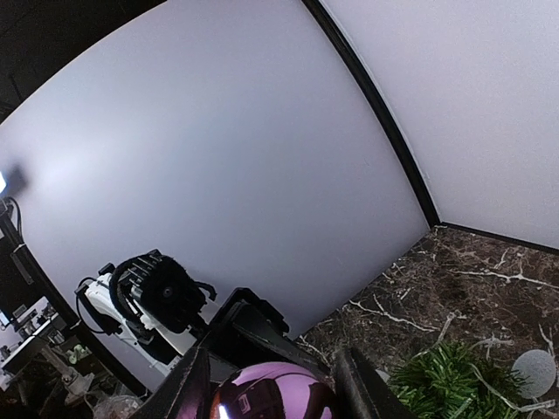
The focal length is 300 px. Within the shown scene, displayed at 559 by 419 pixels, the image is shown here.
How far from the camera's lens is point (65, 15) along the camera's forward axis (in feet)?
6.857

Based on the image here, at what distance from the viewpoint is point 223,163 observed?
0.696m

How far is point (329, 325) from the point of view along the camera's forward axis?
0.713 metres

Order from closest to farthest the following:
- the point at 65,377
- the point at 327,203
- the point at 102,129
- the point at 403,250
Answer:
the point at 102,129 → the point at 327,203 → the point at 403,250 → the point at 65,377

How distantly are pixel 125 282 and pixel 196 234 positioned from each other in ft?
1.743

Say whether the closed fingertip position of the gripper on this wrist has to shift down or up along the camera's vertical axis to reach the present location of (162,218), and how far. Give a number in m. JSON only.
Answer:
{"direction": "up", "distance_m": 0.032}

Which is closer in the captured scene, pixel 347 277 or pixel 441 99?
pixel 441 99

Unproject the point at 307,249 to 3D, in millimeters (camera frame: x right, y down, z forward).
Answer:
(92, 101, 763)

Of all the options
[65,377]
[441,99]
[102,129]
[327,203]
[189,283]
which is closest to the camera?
[189,283]

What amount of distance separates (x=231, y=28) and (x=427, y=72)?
48.7 centimetres

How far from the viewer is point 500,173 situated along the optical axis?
1.690 feet

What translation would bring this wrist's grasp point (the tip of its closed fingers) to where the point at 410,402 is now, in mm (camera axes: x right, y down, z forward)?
(98, 85, 73)

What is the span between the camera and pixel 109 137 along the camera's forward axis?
2.059 feet

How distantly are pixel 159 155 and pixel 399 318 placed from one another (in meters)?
0.660

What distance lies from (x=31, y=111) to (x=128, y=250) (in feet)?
1.476

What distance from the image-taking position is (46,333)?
73.0 cm

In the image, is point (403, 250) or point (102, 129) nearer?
point (102, 129)

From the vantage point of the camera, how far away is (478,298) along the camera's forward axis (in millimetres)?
486

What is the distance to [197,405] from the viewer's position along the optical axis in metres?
0.078

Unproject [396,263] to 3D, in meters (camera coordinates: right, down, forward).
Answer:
(0.346, 0.147, 0.773)

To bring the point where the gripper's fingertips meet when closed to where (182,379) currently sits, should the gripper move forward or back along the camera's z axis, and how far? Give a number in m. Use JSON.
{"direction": "back", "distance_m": 0.023}

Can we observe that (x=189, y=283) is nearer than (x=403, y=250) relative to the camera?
Yes

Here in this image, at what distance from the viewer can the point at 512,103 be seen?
0.398m

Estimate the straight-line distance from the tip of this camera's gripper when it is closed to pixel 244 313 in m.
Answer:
0.121

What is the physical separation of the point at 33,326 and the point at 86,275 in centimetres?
34.5

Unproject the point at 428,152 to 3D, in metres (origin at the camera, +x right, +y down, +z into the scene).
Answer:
(0.420, -0.154, 0.716)

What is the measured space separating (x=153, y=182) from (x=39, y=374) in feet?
12.724
